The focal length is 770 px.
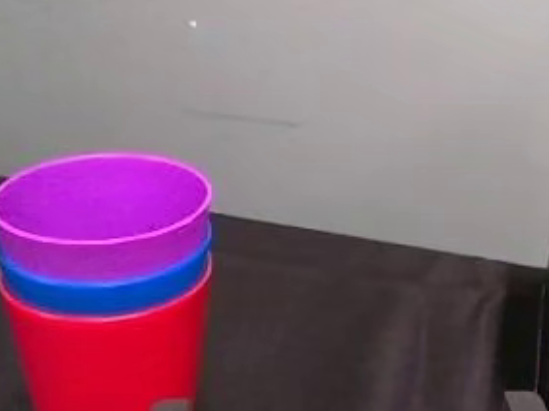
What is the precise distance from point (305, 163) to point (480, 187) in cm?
16.8

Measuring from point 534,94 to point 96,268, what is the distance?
21.45 inches

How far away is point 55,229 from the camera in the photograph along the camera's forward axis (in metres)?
0.253

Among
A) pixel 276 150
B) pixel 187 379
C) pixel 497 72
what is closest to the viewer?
pixel 187 379

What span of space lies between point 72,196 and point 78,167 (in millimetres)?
10

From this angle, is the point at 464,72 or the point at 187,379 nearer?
the point at 187,379

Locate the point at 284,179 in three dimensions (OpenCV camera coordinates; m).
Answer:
(0.010, -0.027, 0.763)

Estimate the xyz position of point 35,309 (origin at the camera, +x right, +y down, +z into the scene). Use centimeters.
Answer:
(-6.5, 2.8, 21.0)

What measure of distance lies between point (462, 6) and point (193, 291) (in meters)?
0.503

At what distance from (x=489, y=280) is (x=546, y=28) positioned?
331 millimetres

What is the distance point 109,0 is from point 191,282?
58.1 centimetres

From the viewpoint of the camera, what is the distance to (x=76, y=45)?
30.37 inches

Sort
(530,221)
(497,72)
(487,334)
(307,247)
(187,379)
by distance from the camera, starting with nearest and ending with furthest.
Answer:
(187,379) → (487,334) → (307,247) → (497,72) → (530,221)

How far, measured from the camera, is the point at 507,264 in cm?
40.6

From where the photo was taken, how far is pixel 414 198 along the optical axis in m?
0.731

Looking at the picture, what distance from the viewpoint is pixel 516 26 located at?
64.2 cm

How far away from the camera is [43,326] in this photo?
0.211m

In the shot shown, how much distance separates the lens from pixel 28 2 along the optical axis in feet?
2.521

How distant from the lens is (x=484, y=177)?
702 mm

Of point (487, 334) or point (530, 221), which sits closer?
point (487, 334)

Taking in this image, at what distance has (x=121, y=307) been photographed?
0.681 ft

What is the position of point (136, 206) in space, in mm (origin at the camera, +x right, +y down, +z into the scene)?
(-46, 0, 260)

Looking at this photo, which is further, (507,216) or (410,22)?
(507,216)
